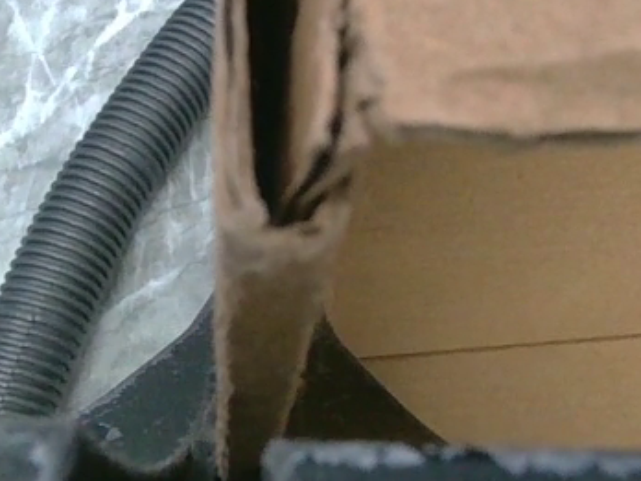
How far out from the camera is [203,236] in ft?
0.757

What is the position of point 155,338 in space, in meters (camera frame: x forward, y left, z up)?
(0.219, 0.045, -0.026)

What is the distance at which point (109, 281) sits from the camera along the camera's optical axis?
218 mm

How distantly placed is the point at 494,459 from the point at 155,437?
4.7 cm

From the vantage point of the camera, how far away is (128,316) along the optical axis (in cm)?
22.0

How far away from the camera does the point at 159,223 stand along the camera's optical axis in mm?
230

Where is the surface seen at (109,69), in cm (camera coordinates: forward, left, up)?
(24.8, 6.7, 5.4)

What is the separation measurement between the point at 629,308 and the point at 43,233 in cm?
15.3

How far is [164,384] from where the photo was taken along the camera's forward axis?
0.091 meters

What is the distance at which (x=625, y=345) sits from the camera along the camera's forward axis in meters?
0.217

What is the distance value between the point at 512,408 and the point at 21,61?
17.9 centimetres

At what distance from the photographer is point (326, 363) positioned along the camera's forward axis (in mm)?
98

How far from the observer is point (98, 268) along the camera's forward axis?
20.9cm

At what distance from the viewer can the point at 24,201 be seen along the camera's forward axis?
0.752 ft

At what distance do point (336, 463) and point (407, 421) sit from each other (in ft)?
0.154

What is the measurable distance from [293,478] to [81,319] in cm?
18.2

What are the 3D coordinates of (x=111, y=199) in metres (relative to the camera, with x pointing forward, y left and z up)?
(0.212, 0.056, 0.011)

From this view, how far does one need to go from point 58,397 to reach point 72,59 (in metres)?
0.109
